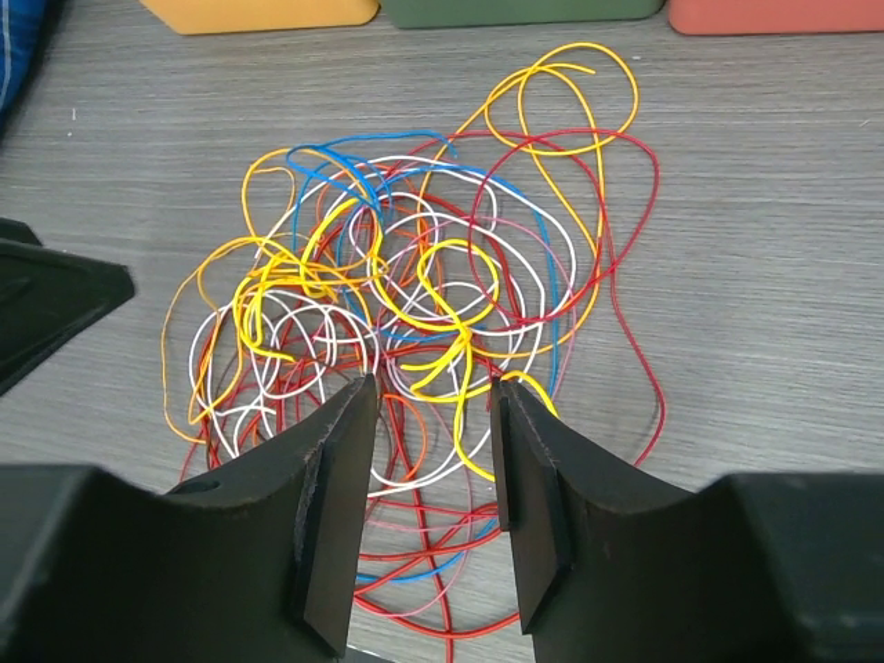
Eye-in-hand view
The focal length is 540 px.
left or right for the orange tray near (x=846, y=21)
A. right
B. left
A
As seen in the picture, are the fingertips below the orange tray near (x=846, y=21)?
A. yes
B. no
A
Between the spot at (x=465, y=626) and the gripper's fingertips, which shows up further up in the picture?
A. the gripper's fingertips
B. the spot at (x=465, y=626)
A
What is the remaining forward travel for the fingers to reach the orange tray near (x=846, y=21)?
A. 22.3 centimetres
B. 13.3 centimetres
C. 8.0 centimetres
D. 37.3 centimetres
A
